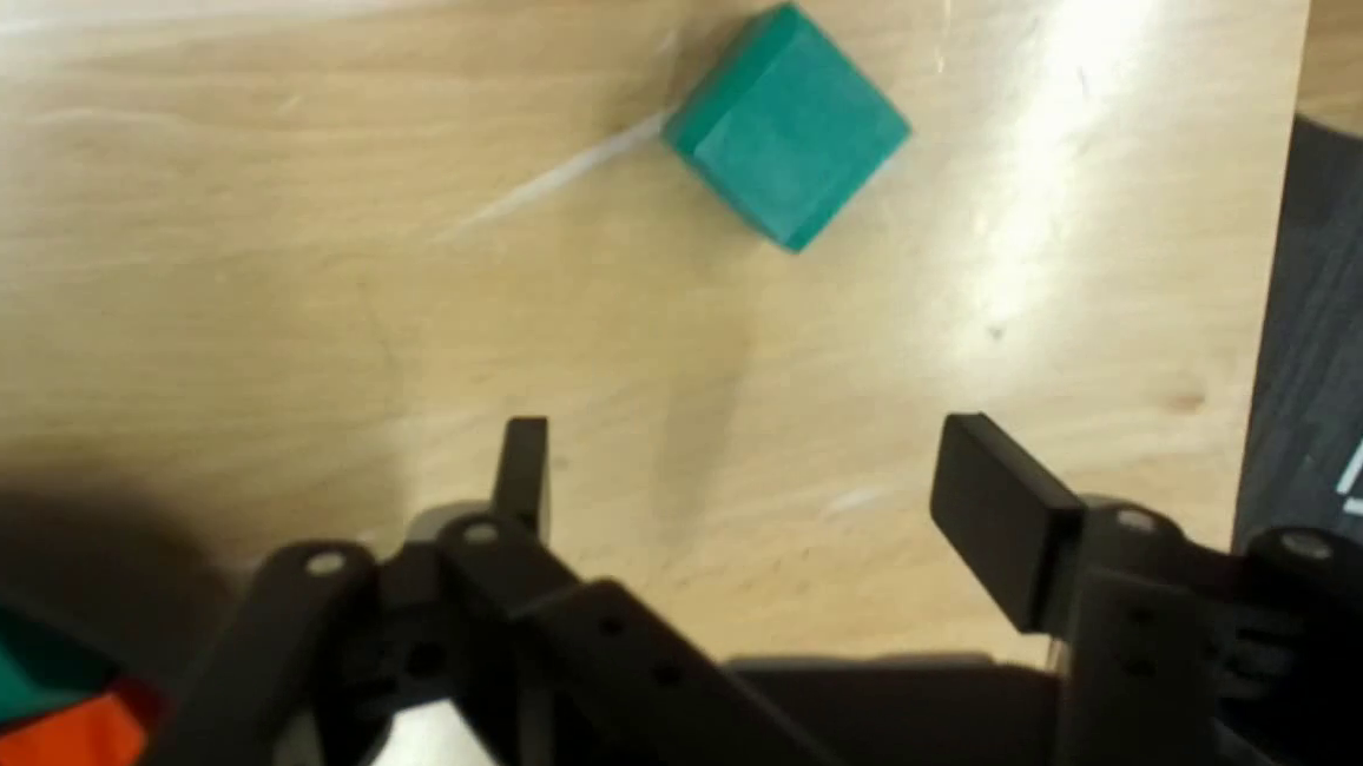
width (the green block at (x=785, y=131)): 0.036 m
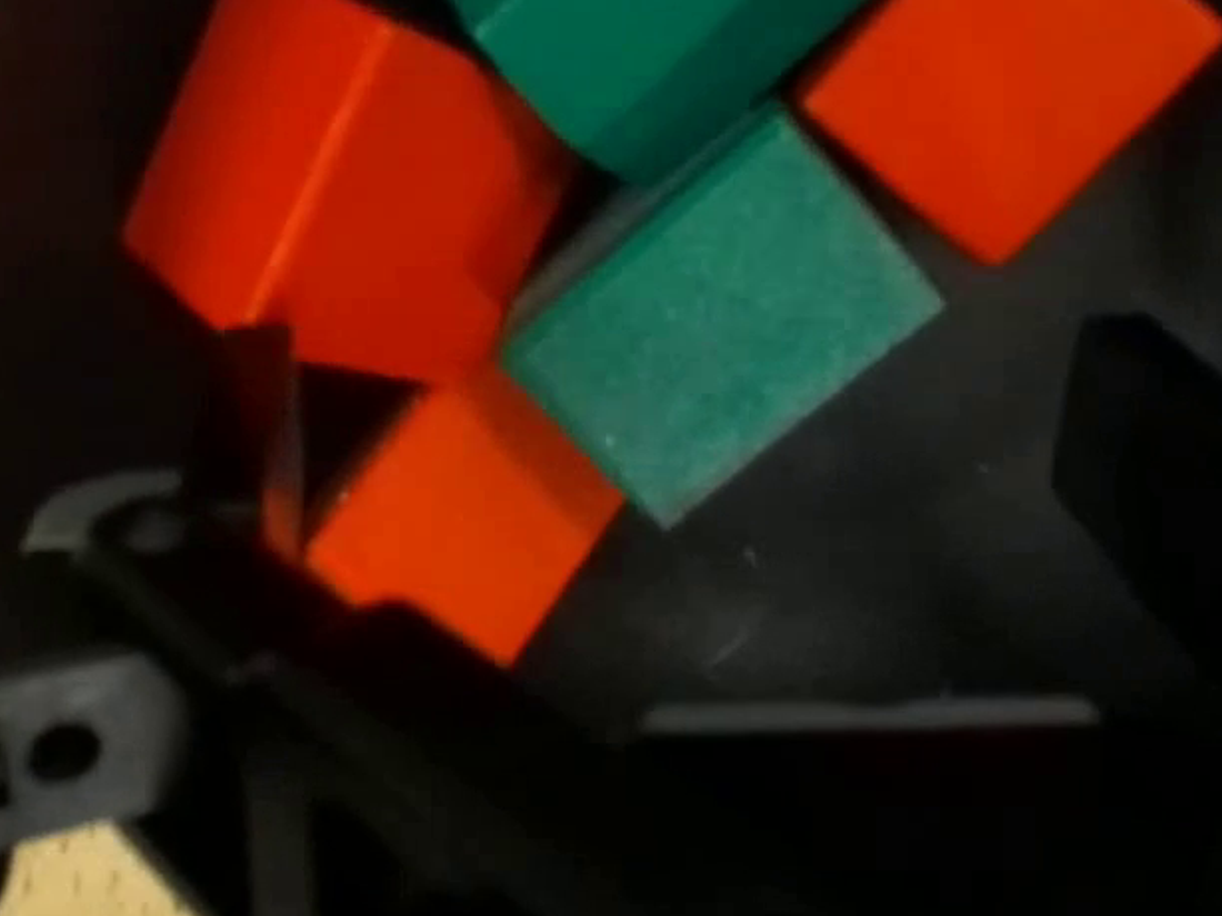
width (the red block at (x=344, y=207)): 0.043 m
